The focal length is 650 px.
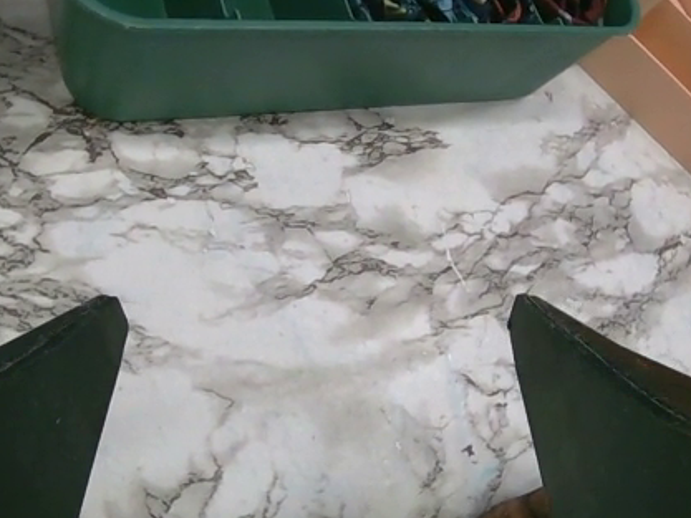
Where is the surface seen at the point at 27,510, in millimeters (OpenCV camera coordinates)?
(-52, 41, 107)

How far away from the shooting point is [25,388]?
105mm

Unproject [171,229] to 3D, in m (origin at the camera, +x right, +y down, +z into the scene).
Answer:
(-0.077, -0.013, 0.289)

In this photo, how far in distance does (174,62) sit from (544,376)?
7.38 inches

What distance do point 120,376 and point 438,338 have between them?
152mm

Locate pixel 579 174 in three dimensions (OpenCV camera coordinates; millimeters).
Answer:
(151, -55, 415)

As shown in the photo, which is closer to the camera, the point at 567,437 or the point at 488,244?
the point at 567,437

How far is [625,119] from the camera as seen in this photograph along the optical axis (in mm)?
457

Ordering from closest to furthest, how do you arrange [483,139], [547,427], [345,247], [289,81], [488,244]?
[547,427] < [289,81] < [345,247] < [488,244] < [483,139]

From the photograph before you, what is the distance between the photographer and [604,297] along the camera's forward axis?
38.7 centimetres

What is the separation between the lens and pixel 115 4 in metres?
0.310

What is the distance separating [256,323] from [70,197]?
0.315 ft

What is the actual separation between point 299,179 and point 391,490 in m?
0.153

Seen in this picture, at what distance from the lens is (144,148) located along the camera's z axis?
0.296 m

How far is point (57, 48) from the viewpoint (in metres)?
0.277

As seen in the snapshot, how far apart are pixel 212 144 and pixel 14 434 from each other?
22.5cm

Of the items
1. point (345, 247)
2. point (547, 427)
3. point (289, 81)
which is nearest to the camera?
point (547, 427)

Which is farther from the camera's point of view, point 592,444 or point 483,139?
point 483,139

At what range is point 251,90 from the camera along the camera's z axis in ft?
0.958

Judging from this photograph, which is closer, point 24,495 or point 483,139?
point 24,495

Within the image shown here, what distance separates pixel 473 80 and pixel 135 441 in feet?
0.823

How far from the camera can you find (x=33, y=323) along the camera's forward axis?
252 mm

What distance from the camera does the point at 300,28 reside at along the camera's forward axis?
248 mm
